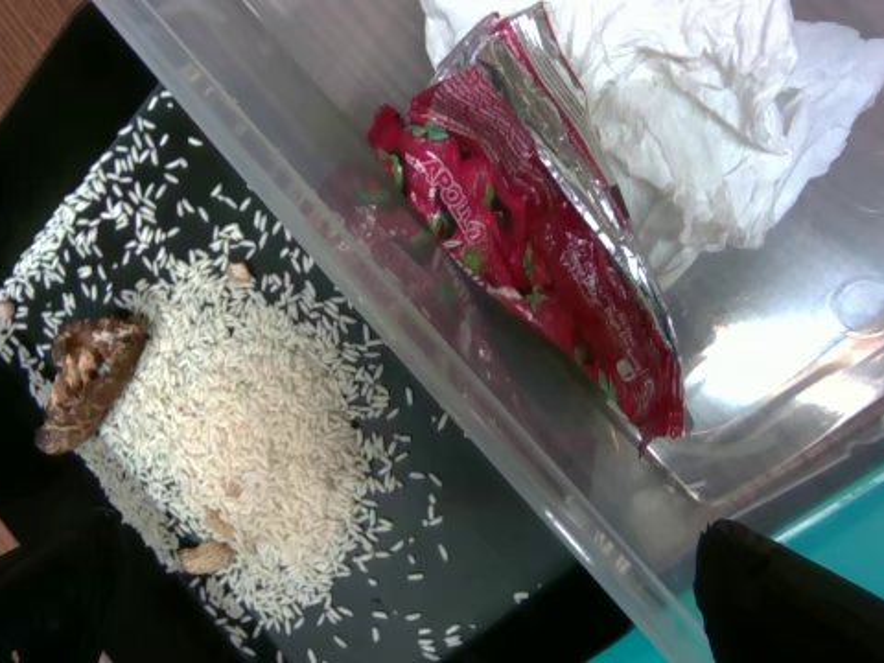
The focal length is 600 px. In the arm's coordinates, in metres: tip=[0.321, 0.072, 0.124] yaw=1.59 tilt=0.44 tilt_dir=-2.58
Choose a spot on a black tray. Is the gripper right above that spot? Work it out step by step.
Black tray: at (91, 83)
Where the gripper would land: (494, 400)
Gap right in the picture ≈ -0.153 m
Gap up in the picture ≈ 0.116 m
Picture right, in the arm's axes = (cos(yaw), sin(yaw)) = (cos(1.59), sin(1.59)) = (-0.019, 1.000)
Picture up, in the arm's axes = (-sin(yaw), cos(yaw)) = (-1.000, -0.019)
Move = gap right · picture right + gap up · picture up = -0.153 · (-0.019, 1.000) + 0.116 · (-1.000, -0.019) = (-0.113, -0.155) m
Target = tip + move = (0.321, 0.072) + (-0.113, -0.155) = (0.208, -0.083) m
Distance to move = √((-0.113)² + (-0.155)²) = 0.192 m
Lined up (within 0.02 m)? 0.192 ≥ 0.02, so no
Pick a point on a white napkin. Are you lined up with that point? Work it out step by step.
White napkin: at (730, 89)
Where the gripper would land: (494, 400)
Gap right in the picture ≈ 0.067 m
Gap up in the picture ≈ 0.096 m
Picture right, in the arm's axes = (cos(yaw), sin(yaw)) = (cos(1.59), sin(1.59)) = (-0.019, 1.000)
Picture up, in the arm's axes = (-sin(yaw), cos(yaw)) = (-1.000, -0.019)
Move = gap right · picture right + gap up · picture up = 0.067 · (-0.019, 1.000) + 0.096 · (-1.000, -0.019) = (-0.097, 0.065) m
Target = tip + move = (0.321, 0.072) + (-0.097, 0.065) = (0.224, 0.137) m
Distance to move = √((-0.097)² + 0.065²) = 0.117 m
Lined up (within 0.02 m)? 0.117 ≥ 0.02, so no
